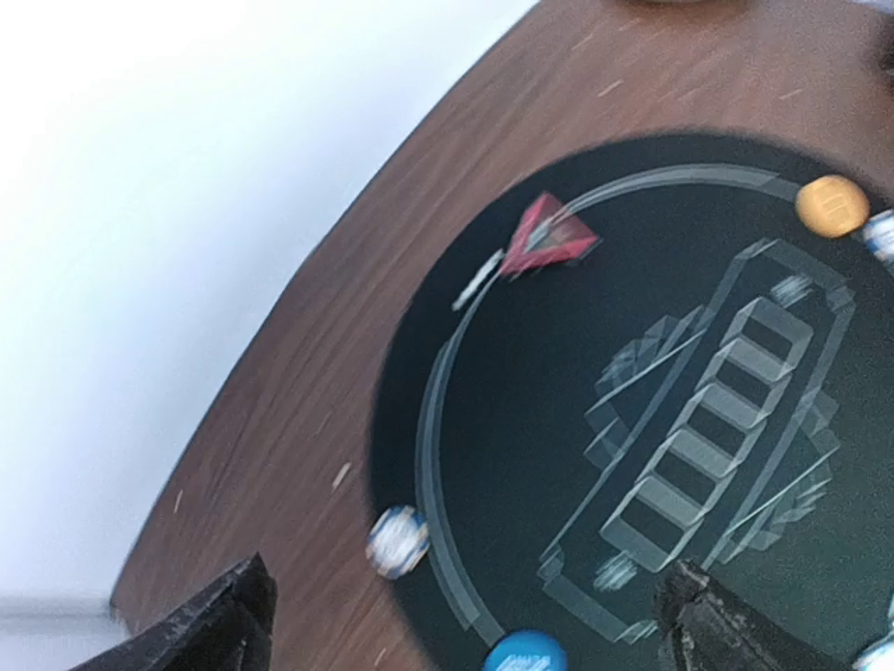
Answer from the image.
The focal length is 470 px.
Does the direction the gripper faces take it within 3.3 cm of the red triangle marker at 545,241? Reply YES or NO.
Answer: NO
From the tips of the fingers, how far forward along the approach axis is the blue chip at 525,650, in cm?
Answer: 9.0 cm or so.
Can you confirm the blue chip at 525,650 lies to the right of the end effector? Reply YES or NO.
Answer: YES
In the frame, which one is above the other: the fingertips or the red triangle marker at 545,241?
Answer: The red triangle marker at 545,241 appears above the fingertips in the frame.
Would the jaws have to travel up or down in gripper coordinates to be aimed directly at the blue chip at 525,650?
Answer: It's down.
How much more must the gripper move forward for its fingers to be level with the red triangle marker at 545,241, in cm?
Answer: Still 27.4 cm.
